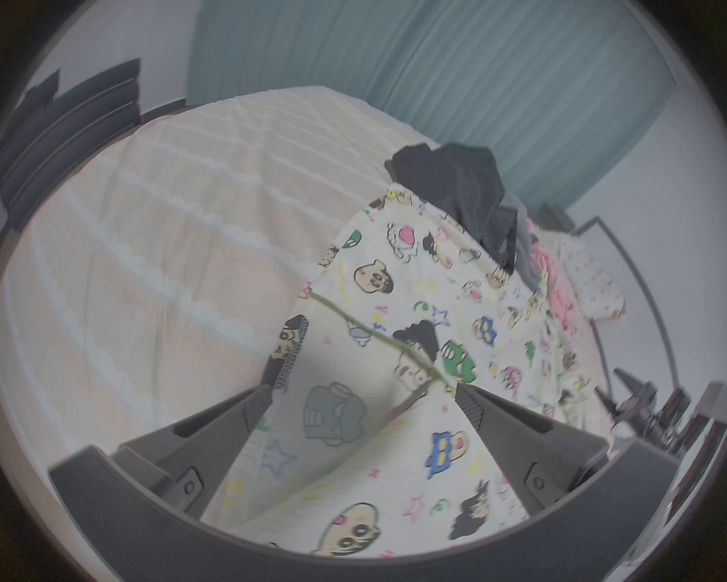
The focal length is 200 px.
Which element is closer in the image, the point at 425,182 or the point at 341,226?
the point at 341,226

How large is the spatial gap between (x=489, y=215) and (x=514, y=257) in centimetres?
13.2

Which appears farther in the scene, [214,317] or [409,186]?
[409,186]

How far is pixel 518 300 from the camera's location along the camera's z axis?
0.996 ft

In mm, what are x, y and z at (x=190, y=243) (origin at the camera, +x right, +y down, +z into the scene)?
(-151, -41, 135)

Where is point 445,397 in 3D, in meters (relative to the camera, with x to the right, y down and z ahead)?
(0.072, 0.093, 0.150)

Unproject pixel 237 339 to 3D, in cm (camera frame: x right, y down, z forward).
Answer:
(-8.5, 3.3, 11.7)

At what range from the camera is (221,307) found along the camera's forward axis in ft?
0.41

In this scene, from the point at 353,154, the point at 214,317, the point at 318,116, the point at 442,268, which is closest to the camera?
the point at 214,317

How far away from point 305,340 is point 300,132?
1.302ft

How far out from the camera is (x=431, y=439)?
0.13 metres

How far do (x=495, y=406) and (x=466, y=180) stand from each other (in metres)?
0.32

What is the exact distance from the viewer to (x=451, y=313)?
21.3cm

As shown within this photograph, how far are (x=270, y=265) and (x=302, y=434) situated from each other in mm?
130

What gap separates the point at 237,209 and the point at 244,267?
0.245 ft

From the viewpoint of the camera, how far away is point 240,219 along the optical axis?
0.17 m

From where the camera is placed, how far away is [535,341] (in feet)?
0.91

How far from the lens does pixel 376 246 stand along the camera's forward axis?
0.722 ft

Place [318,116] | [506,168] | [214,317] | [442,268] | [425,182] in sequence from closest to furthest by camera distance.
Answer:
[214,317], [442,268], [425,182], [318,116], [506,168]

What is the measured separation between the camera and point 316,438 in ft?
0.34

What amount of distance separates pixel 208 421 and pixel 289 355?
0.08m

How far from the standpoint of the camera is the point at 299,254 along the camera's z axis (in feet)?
0.58

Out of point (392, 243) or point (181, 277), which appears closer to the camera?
point (181, 277)
